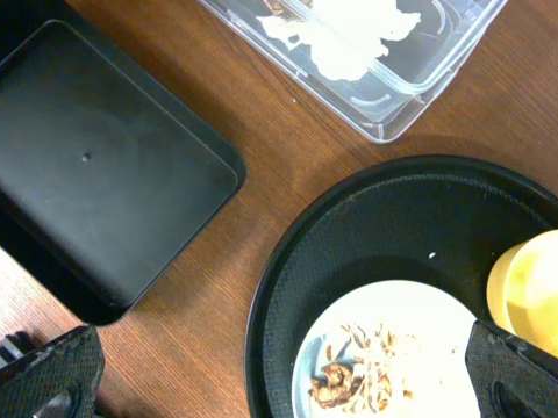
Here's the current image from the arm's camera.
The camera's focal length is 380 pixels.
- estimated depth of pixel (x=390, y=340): 13.3 inches
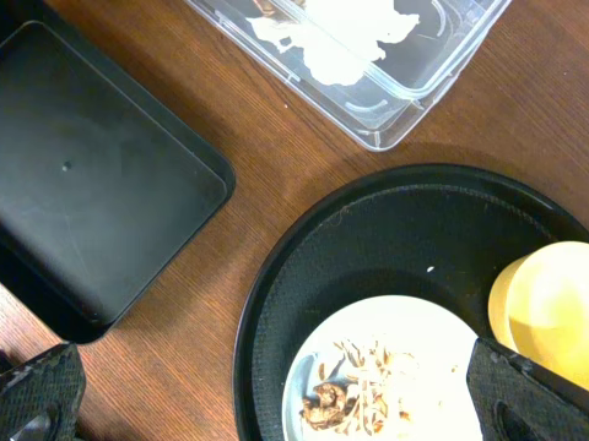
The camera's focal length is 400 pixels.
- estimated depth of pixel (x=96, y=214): 13.4 inches
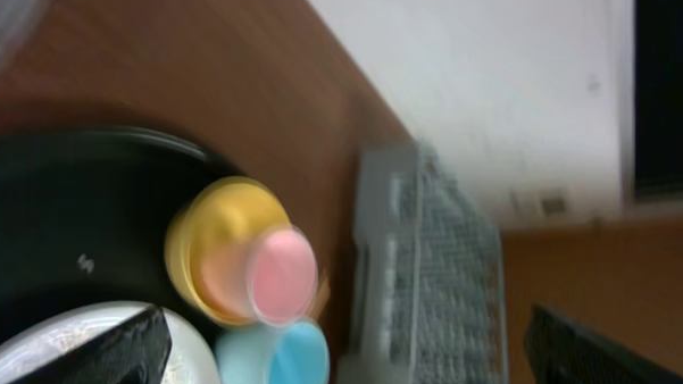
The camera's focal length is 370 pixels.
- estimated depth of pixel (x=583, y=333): 2.9 inches
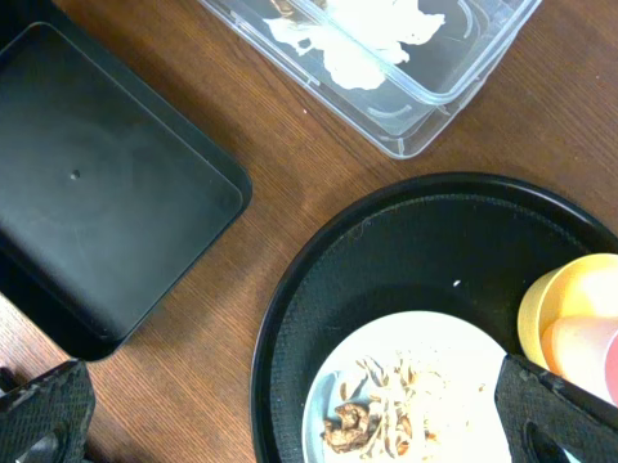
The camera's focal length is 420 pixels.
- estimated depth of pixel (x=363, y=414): 13.0 inches
